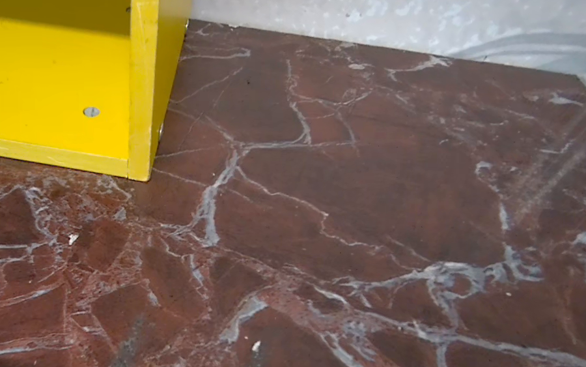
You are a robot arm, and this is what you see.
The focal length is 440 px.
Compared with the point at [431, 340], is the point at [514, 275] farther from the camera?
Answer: yes
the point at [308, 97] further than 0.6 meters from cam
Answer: no
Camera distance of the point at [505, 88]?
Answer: Estimated at 0.414 meters.
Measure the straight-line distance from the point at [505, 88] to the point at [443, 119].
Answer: Close to 0.078 meters.
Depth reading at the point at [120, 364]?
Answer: Its depth is about 0.166 meters.
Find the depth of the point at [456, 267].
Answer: Around 0.264 meters.
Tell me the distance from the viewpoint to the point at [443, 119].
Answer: Roughly 0.363 meters.
